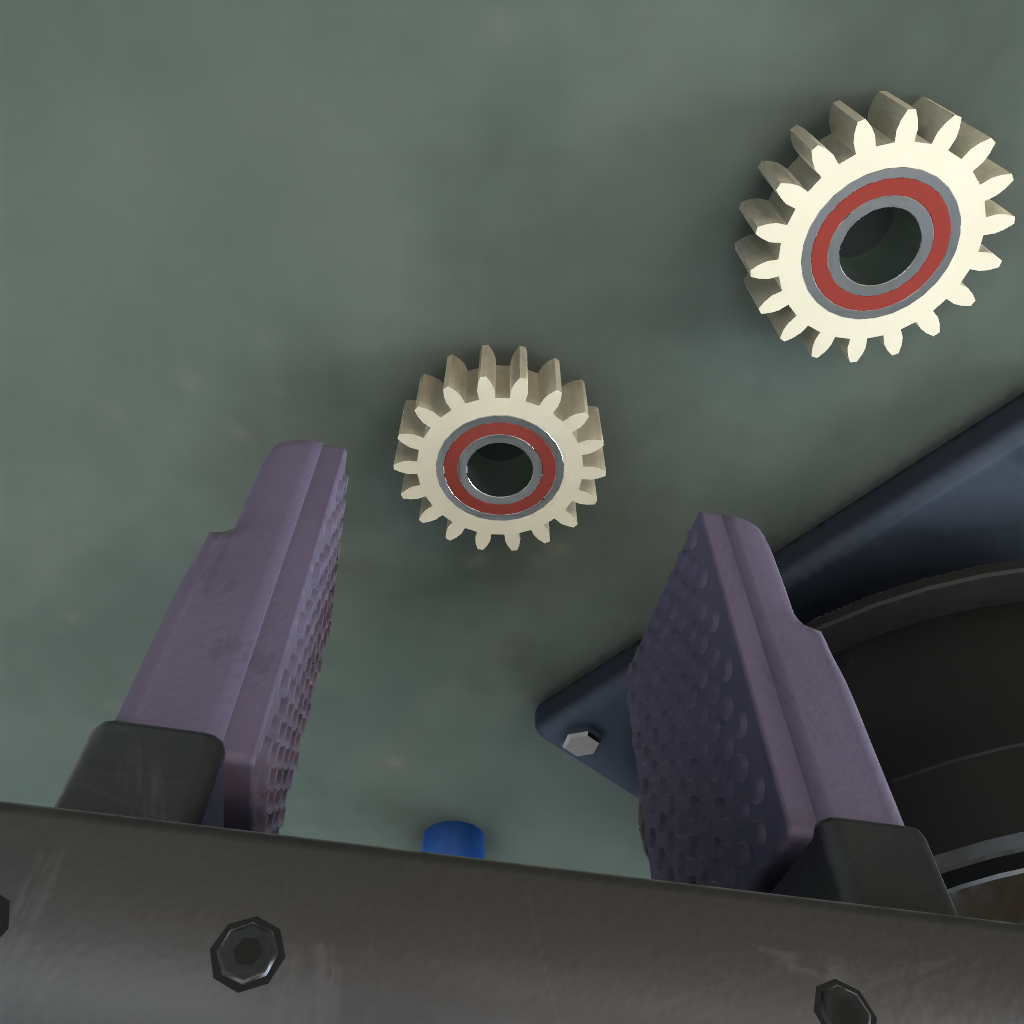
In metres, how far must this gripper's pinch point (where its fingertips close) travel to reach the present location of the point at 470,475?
0.033

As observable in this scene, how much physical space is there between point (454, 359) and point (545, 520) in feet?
0.117

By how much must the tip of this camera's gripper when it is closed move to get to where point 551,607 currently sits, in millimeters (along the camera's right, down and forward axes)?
(11, 13, 63)

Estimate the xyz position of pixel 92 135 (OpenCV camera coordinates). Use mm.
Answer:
(-66, -59, 132)

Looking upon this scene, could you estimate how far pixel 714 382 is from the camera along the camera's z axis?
0.158 meters

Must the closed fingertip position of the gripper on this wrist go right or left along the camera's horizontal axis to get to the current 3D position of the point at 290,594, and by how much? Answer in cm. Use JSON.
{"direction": "left", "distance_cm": 2.3}

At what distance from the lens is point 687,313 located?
150 mm

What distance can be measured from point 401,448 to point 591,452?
3.6cm

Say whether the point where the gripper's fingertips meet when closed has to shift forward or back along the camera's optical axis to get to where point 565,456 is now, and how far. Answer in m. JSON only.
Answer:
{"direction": "forward", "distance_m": 0.023}

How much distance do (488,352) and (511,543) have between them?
0.039m

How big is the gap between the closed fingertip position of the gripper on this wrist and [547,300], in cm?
5.1

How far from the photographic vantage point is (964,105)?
12.9 cm

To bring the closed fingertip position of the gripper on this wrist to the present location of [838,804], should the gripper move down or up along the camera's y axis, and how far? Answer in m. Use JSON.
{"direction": "down", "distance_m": 0.020}

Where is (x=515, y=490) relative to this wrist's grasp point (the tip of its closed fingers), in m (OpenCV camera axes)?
(0.002, -0.014, 0.029)

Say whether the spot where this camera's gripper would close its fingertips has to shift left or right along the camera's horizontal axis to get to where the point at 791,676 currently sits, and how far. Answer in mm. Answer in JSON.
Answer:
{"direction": "right", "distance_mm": 34}

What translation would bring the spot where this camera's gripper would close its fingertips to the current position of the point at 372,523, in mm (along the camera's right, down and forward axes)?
(-28, -7, 48)

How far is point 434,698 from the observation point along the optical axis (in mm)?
214

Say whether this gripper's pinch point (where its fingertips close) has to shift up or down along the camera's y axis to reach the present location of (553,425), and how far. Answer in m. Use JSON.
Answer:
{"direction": "up", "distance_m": 0.025}

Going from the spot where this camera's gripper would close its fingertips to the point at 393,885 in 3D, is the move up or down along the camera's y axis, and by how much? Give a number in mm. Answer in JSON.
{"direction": "down", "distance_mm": 18}

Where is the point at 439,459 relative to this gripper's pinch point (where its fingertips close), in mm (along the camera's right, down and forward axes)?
(-12, -19, 23)
